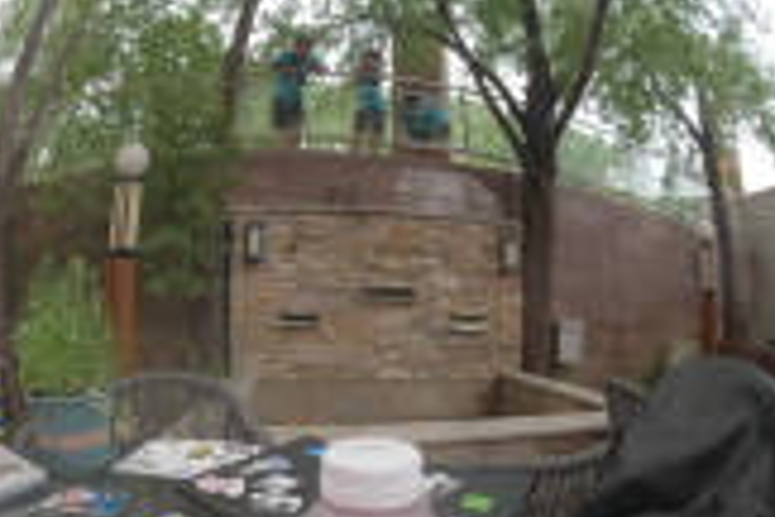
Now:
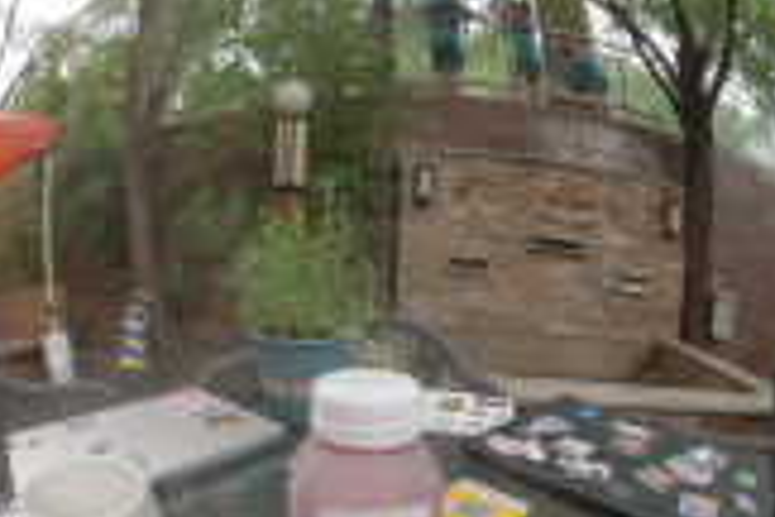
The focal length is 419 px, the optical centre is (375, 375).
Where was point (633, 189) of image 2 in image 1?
[467, 230]
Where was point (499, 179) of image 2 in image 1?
[328, 232]
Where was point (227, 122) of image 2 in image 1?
[75, 182]
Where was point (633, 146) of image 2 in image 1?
[471, 187]
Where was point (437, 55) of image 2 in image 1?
[278, 111]
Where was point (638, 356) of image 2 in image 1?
[480, 392]
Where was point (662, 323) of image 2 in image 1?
[502, 356]
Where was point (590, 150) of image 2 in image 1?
[425, 197]
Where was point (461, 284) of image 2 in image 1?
[292, 339]
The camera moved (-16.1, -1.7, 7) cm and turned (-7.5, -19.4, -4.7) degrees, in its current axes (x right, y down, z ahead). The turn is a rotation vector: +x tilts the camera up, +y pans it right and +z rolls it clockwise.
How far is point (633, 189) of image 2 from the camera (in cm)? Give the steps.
In image 1: (467, 230)
Lens distortion: too large to triangulate
Estimated depth ~ 270.5 cm
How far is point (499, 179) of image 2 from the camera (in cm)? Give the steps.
In image 1: (328, 232)
Lens distortion: too large to triangulate
Estimated depth ~ 277.4 cm
